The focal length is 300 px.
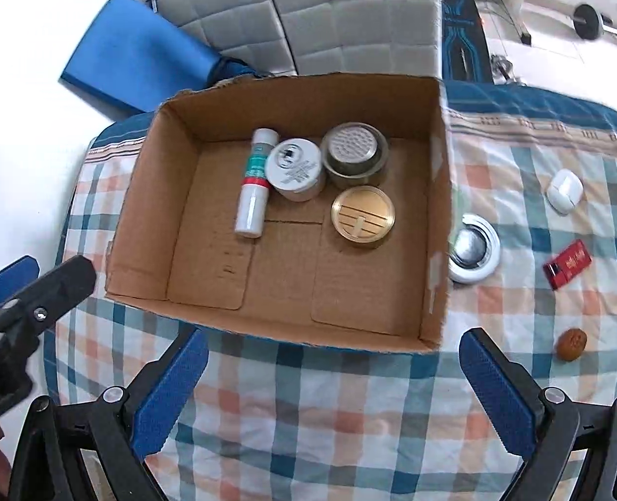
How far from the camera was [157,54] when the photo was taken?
64.1 centimetres

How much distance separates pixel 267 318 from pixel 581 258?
388 mm

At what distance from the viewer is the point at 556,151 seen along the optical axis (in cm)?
27.7

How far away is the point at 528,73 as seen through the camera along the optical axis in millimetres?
1038

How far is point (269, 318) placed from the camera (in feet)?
1.124

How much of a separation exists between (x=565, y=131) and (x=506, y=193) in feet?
0.463

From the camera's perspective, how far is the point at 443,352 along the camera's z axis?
0.938 feet

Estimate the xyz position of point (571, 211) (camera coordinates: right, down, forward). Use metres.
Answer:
(0.322, -0.047, 0.267)

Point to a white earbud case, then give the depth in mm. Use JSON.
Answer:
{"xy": [565, 190], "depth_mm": 264}

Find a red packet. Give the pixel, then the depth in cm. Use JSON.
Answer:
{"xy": [567, 264], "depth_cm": 25.7}

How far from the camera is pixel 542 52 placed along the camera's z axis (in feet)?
3.408

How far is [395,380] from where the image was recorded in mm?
292

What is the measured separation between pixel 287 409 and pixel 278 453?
0.062 meters

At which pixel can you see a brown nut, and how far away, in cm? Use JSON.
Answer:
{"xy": [572, 343], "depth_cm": 22.8}

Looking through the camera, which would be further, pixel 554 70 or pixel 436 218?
pixel 554 70

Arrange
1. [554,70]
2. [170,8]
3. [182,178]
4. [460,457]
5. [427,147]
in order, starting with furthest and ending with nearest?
[554,70] → [170,8] → [182,178] → [427,147] → [460,457]

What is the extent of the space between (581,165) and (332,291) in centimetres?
36.6

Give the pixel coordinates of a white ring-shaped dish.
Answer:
[474,248]

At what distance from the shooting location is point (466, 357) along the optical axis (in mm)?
97

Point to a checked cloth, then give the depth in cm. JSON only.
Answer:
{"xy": [335, 425], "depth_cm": 29.7}

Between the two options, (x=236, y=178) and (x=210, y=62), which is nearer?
(x=236, y=178)

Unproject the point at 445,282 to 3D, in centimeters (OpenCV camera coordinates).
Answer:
(10.0, 2.4, 20.7)
